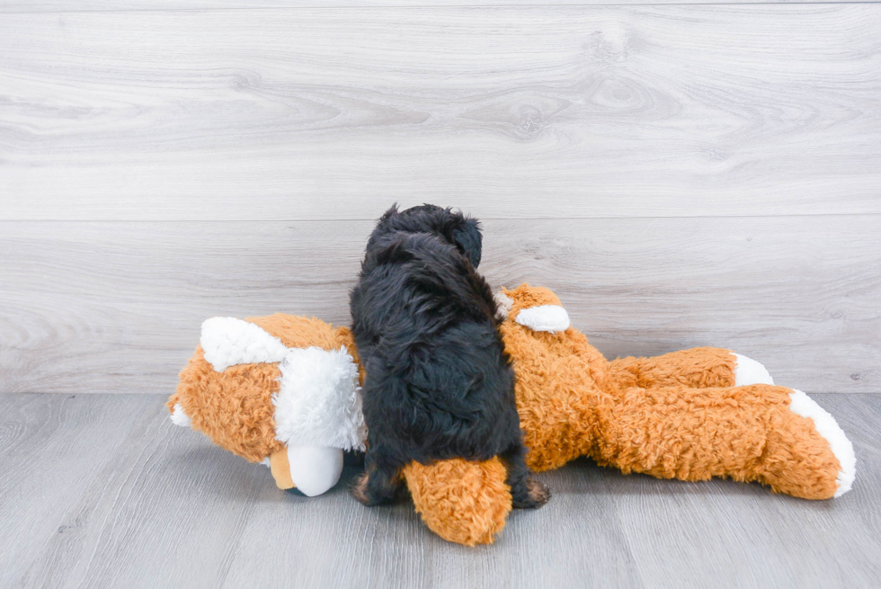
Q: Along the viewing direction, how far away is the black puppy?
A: 59.6 cm
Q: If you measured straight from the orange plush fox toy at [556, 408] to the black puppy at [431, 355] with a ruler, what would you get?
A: 16.7 cm
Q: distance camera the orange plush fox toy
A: 69.2 cm
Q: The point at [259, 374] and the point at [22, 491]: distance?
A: 28.5 cm
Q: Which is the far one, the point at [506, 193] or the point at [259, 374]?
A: the point at [506, 193]
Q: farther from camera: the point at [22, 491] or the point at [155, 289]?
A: the point at [155, 289]
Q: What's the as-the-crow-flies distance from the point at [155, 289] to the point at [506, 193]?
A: 44.6 cm
